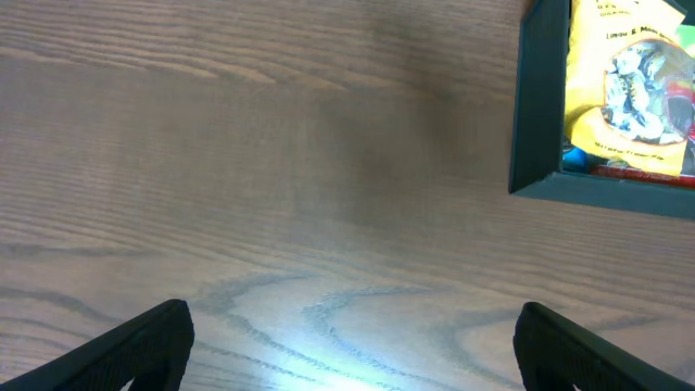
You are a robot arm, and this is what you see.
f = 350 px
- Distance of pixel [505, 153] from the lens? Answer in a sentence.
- The photo places pixel [505, 153] at a depth of 33.0 centimeters.
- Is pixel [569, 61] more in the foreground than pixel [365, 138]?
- Yes.
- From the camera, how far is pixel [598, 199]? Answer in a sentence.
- The distance between the lens and pixel [598, 199] is 29.6 centimeters.
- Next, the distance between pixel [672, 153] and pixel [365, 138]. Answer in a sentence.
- Between pixel [672, 153] and pixel [365, 138], the distance is 24.3 centimeters.
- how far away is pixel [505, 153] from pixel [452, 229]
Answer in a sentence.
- Measured point to point, pixel [452, 229] and pixel [505, 153] are 8.9 centimeters apart.
